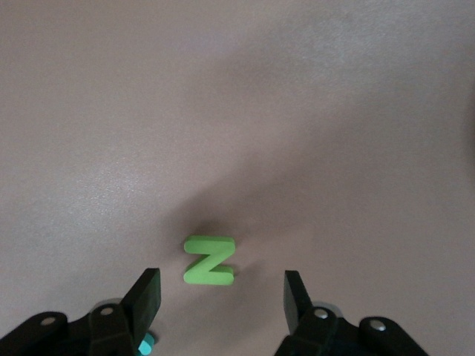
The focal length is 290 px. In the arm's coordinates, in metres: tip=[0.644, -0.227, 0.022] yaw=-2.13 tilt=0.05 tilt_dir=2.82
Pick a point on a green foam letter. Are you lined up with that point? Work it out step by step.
Green foam letter: pixel (205, 271)
Going straight down, the gripper lands at: (223, 274)
Error right in the picture ≈ -0.011 m
Error up in the picture ≈ 0.003 m
Picture right, in the arm's axes = (cos(yaw), sin(yaw)) = (cos(-2.13), sin(-2.13)) = (-0.531, -0.848)
Picture up, in the arm's axes = (-sin(yaw), cos(yaw)) = (0.848, -0.531)
Move = error right * picture right + error up * picture up = -0.011 * (-0.531, -0.848) + 0.003 * (0.848, -0.531) = (0.008, 0.008) m
Goal = tip + move = (0.644, -0.227) + (0.008, 0.008) = (0.652, -0.219) m
Distance to move = sqrt(0.008^2 + 0.008^2) = 0.011 m
Lined up (within 0.02 m)? 0.011 < 0.02, so yes
